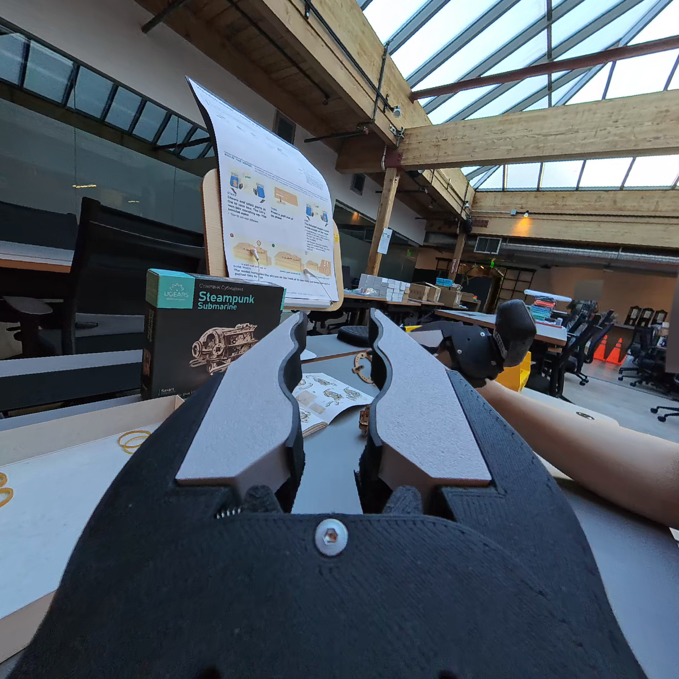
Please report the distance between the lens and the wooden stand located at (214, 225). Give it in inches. 18.2 in
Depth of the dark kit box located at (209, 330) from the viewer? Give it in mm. 393 mm
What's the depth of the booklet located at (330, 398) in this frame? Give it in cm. 45.8 cm
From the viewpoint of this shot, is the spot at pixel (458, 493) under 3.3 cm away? No
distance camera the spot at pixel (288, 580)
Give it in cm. 4.5 cm
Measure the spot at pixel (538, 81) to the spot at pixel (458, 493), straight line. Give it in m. 6.427 m
